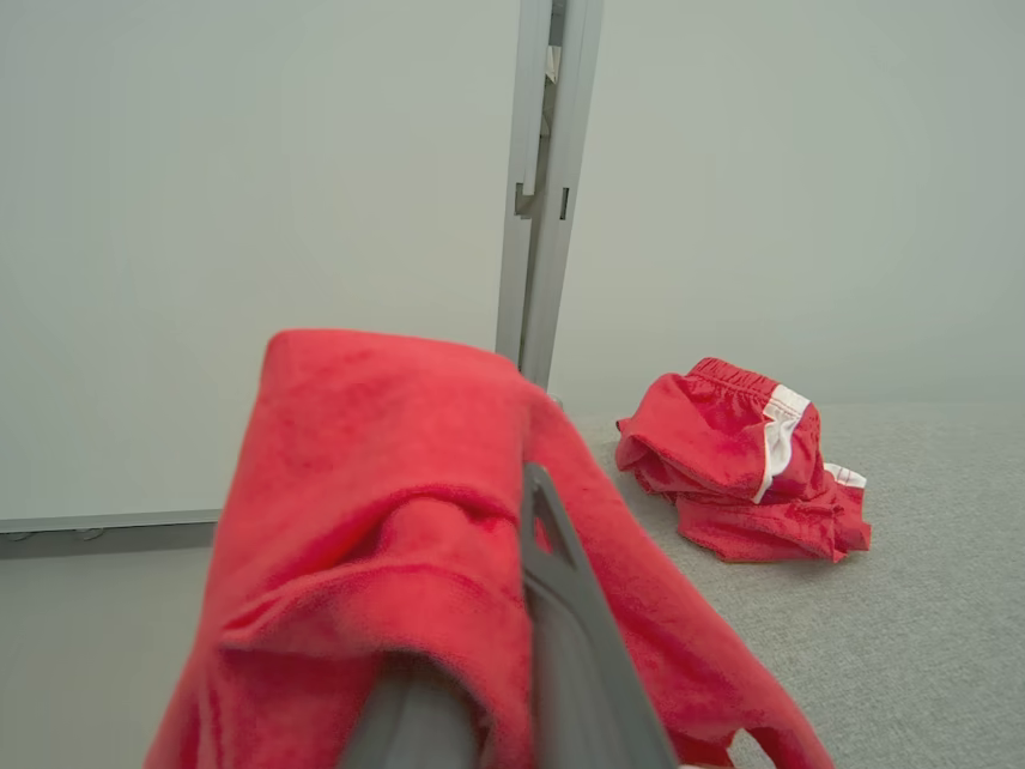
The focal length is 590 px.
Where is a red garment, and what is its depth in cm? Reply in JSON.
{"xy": [717, 450], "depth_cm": 34.3}
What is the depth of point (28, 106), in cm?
53.5
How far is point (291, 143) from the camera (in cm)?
59.7
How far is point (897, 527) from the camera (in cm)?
36.6
